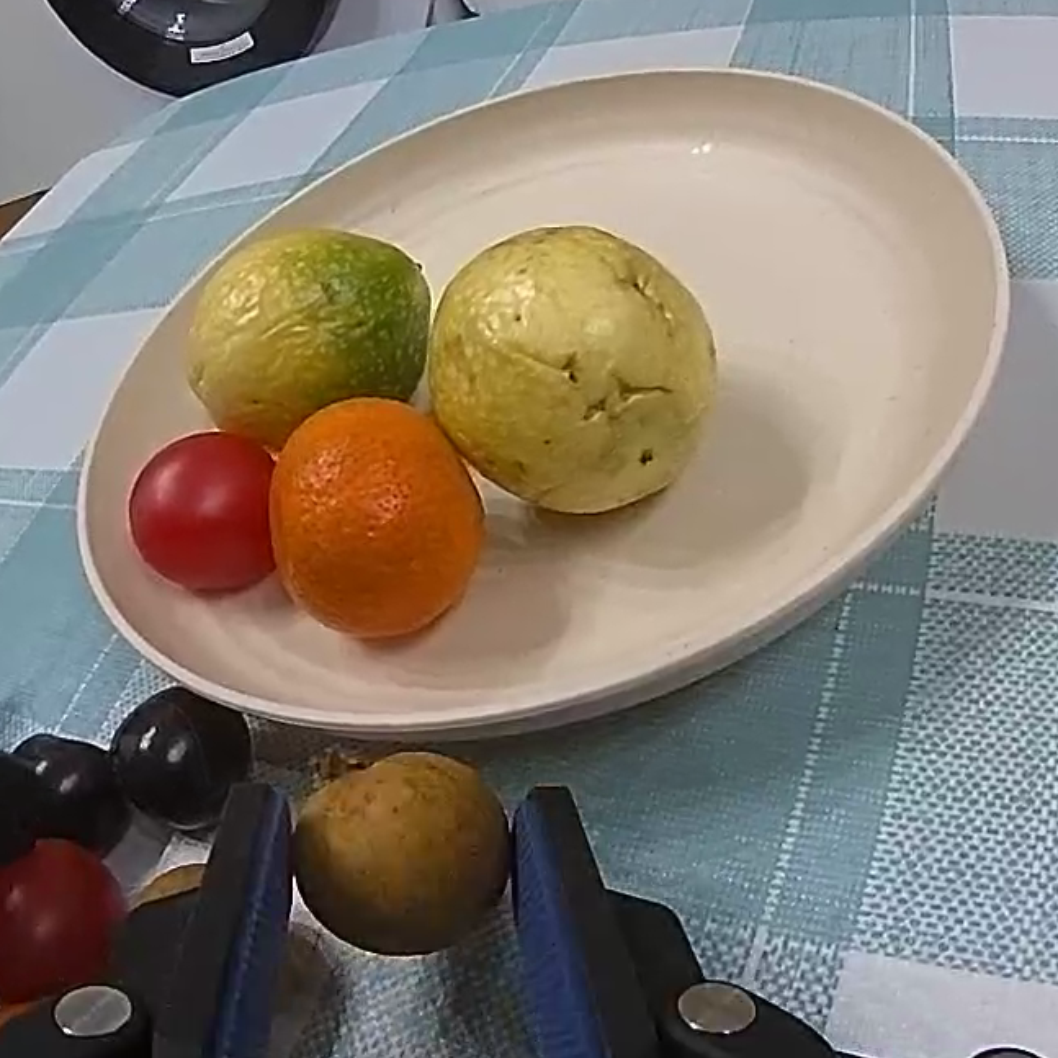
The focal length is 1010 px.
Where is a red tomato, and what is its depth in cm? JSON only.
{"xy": [200, 497], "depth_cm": 19.0}
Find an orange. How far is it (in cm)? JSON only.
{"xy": [372, 497], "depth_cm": 15.3}
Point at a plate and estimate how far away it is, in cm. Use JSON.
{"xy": [836, 246], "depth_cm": 19.3}
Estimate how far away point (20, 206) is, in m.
1.801
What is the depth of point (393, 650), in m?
0.178
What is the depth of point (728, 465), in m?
0.174
